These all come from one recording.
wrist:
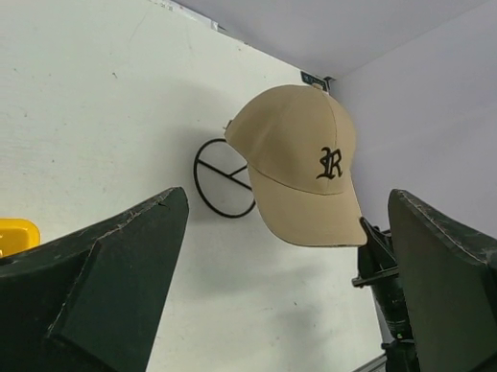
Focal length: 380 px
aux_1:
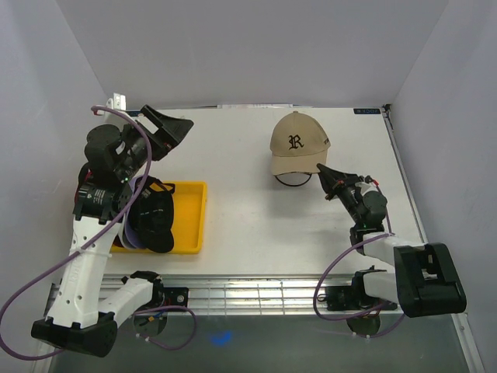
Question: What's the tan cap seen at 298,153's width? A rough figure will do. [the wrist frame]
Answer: 6in.

